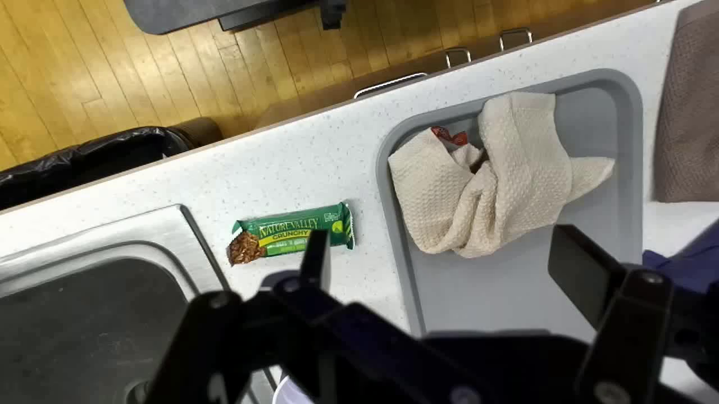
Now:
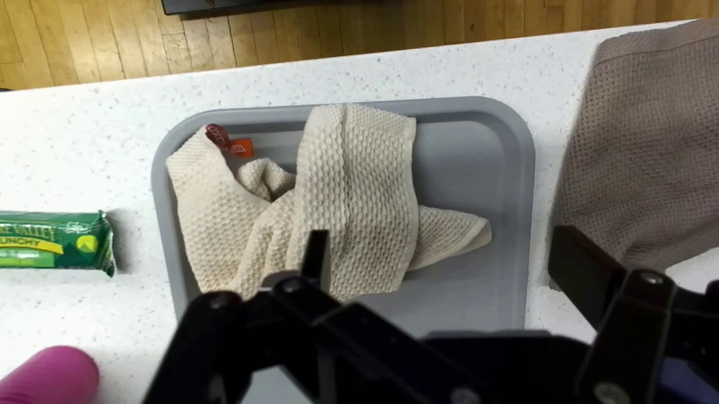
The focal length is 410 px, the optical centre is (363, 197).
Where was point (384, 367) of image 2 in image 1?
on the gripper
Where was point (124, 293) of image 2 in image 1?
[354, 260]
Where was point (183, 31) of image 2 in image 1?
[236, 42]
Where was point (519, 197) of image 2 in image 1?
[633, 138]
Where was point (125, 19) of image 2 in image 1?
[184, 41]
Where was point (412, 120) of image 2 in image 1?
[552, 95]
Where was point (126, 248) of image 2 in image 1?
[354, 227]
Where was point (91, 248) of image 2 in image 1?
[340, 229]
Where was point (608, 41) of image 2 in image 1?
[689, 7]
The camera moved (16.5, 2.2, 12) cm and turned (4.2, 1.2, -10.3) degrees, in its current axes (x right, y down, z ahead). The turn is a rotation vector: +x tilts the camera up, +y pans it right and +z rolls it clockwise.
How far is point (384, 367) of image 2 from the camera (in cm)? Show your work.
Match in image 1: it moves with the camera, so can't triangulate
Depth ≈ 7.6 cm
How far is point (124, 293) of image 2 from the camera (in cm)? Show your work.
Match in image 1: (354, 260)
Lens distortion: small
With the camera's turn undone = (354, 260) rotated by (-4.2, -1.2, 10.3) degrees = (331, 288)
Disparity in x = 331 - 124 = 207 px
Pixels from centre = 331 - 363 = -32 px
Depth = (focal length × move right - pixels from centre × move ahead) / disparity = (410 × 16.5 - (-32) × 12) / 207 = (6765 - (-384)) / 207 = 7149 / 207 = 34.5 cm
